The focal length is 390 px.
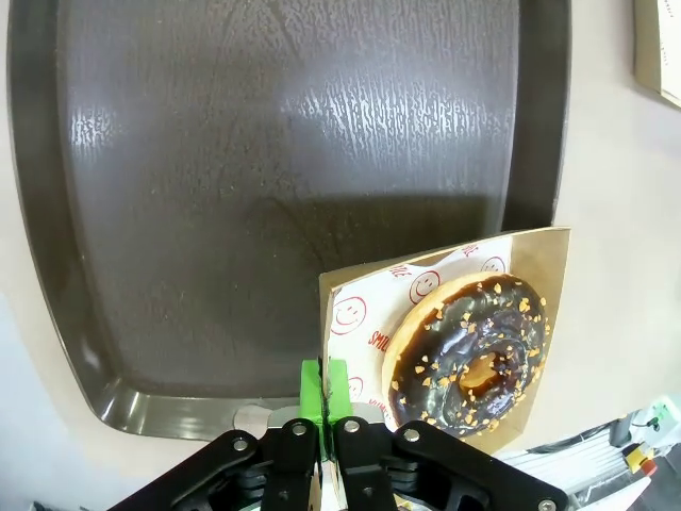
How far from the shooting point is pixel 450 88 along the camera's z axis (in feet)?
0.589

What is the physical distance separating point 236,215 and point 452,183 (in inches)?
4.60

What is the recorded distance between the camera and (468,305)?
144mm

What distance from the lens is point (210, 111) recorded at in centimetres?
17.3

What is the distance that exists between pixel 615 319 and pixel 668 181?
4.92 inches

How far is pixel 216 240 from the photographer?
20.0 cm

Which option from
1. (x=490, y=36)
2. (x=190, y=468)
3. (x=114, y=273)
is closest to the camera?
(x=190, y=468)

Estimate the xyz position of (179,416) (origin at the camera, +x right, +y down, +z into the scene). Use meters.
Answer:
(-0.111, 0.108, 0.235)

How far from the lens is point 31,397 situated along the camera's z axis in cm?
23.7

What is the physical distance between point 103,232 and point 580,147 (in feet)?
0.955

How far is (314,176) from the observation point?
0.192m

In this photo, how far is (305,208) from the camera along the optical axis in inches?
7.80

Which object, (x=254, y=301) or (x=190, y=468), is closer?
(x=190, y=468)

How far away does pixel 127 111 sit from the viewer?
0.547ft

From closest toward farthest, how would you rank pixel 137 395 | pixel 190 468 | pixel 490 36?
pixel 190 468
pixel 490 36
pixel 137 395

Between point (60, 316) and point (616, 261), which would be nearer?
point (60, 316)

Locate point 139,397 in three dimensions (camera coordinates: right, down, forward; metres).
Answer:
(-0.142, 0.097, 0.237)

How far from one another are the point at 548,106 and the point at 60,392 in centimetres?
38.7

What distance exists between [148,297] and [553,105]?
252mm

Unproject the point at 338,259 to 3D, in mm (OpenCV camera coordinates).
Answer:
(-1, -1, 212)

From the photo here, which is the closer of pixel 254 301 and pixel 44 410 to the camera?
pixel 254 301

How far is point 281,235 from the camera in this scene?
0.203 meters

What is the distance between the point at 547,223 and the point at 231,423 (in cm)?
23.3
